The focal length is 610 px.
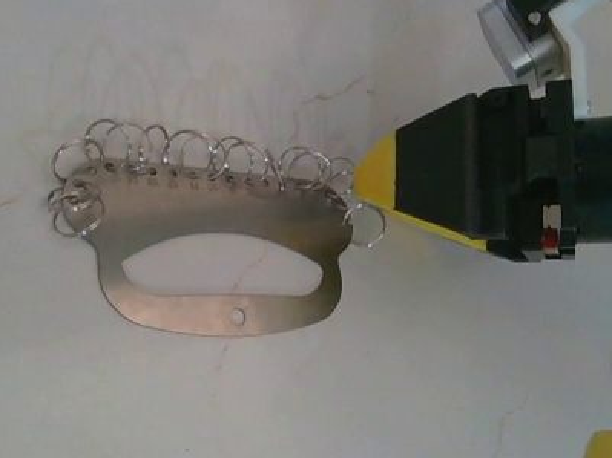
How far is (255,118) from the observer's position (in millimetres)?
330

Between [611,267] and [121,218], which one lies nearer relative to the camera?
[121,218]

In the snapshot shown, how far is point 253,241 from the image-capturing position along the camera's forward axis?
0.295 m

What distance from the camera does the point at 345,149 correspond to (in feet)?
1.168

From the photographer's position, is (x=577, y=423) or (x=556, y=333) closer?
(x=577, y=423)

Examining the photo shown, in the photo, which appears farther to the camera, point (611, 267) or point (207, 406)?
point (611, 267)

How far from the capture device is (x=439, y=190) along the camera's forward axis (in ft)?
0.845

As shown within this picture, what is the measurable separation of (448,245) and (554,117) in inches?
5.28

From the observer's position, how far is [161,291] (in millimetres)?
259

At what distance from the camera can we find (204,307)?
0.266m

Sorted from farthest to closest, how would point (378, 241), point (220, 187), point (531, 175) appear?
point (378, 241)
point (220, 187)
point (531, 175)

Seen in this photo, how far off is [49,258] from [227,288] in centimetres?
7.9

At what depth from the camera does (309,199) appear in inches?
12.71

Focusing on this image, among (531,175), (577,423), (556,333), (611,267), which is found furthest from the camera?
(611,267)

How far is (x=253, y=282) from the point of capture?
285mm

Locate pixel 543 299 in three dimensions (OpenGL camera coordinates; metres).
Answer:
(0.151, -0.045, -0.393)

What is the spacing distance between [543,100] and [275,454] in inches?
7.31

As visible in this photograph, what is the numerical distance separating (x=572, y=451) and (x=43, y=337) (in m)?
0.294

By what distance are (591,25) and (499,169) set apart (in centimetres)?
44.6

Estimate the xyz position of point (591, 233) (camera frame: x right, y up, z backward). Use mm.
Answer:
(120, -2, -261)

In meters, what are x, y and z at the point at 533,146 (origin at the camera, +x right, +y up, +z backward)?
(0.090, 0.033, -0.245)

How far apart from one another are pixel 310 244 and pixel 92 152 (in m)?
0.116

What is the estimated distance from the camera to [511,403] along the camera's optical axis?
0.340 meters
